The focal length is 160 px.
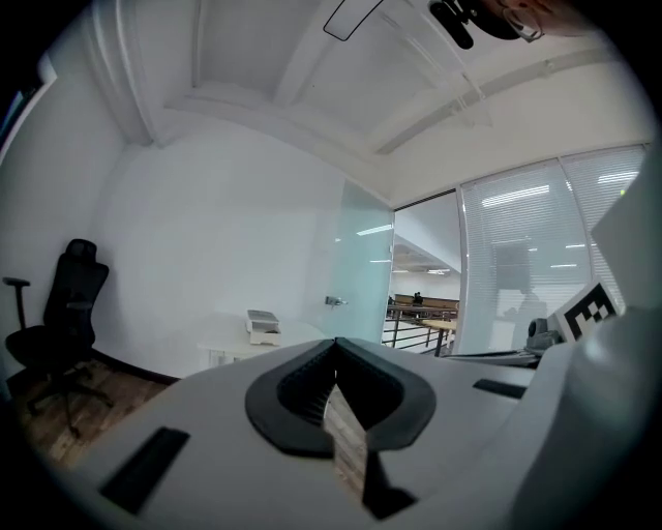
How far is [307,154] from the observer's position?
4.956 ft

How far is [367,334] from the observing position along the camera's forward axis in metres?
1.72

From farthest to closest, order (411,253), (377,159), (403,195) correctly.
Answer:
(411,253)
(377,159)
(403,195)

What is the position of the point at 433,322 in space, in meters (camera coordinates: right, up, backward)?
(1.983, -1.130, -2.630)

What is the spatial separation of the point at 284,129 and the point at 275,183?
0.82 m

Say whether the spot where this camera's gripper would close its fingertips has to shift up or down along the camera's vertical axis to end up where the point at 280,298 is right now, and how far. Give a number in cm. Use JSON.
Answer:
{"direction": "down", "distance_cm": 24.9}

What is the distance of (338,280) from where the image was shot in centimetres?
155.3

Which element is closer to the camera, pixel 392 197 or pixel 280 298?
pixel 280 298

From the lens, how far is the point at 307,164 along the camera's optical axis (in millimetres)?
1508

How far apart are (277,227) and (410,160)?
2.11 m

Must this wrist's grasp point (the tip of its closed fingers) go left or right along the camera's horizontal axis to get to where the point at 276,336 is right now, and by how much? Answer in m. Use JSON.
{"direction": "left", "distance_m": 0.317}

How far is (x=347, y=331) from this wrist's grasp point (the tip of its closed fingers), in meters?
1.60

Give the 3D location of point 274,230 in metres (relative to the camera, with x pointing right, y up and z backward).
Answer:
(-0.510, 0.305, -1.325)

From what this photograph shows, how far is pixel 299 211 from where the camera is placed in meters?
1.45

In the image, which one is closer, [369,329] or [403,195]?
[369,329]

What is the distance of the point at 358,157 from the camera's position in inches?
81.02

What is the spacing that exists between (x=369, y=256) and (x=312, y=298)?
0.81m

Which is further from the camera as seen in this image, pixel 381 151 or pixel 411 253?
pixel 411 253

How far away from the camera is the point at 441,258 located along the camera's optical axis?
3180 mm

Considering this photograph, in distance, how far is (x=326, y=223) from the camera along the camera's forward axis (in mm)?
1592

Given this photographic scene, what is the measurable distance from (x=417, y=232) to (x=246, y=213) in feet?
9.25

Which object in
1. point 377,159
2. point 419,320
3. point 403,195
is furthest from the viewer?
point 419,320

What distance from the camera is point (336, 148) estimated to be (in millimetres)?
1864

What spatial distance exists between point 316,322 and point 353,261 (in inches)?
29.05

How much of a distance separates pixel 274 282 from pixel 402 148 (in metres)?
2.73

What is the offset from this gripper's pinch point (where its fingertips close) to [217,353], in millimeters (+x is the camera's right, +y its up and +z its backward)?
(-554, -373, -479)

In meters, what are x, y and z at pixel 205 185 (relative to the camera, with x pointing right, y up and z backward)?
(-1.065, 0.664, -1.019)
